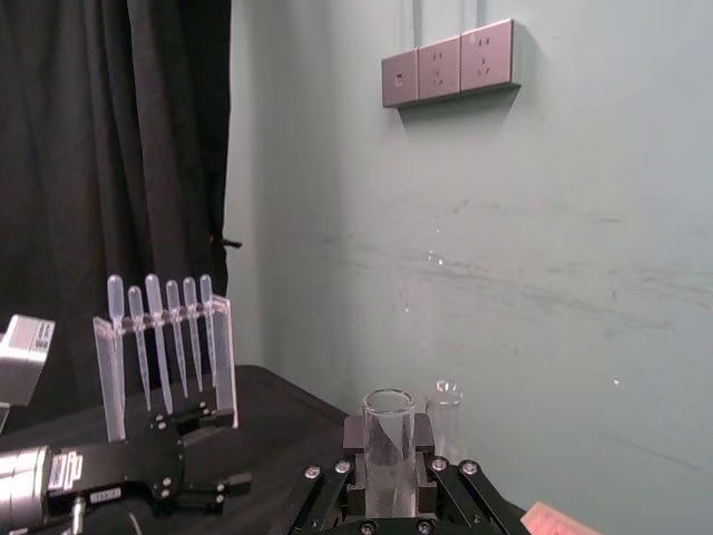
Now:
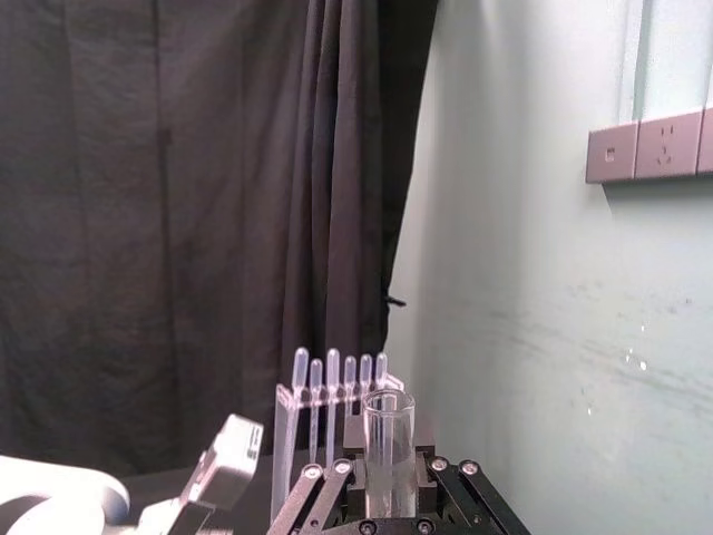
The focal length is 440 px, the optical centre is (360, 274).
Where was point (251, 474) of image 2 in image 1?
[41, 362]
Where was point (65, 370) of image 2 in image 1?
out of view
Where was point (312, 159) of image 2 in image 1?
[112, 94]
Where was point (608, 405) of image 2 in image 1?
[420, 300]
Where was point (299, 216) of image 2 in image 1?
[106, 158]
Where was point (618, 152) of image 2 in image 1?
[405, 77]
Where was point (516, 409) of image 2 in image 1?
[351, 323]
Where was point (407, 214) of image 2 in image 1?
[233, 156]
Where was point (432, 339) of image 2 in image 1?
[273, 276]
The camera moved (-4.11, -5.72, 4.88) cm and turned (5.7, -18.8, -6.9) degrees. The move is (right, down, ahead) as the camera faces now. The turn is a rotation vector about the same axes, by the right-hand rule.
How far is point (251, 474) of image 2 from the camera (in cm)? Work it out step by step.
Same point in image 1: (41, 362)
Lens distortion: small
Corrected for the turn = (41, 362) rotated by (-5.7, 18.8, 6.9) degrees = (211, 365)
Parallax in y = 365 − 474 = -109 px
Pixels from centre = 365 − 274 = 91 px
Depth = (focal length × move down − pixels from centre × move ahead) ÷ parallax = (440 × (-5.72) − 91 × 4.88) ÷ (-109) = (-2516.8 − 444.08) ÷ (-109) = -2960.88 ÷ (-109) = 27.2 cm
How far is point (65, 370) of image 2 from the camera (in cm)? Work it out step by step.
Same point in image 1: out of view, so can't triangulate
Estimated depth ≈ 109.3 cm
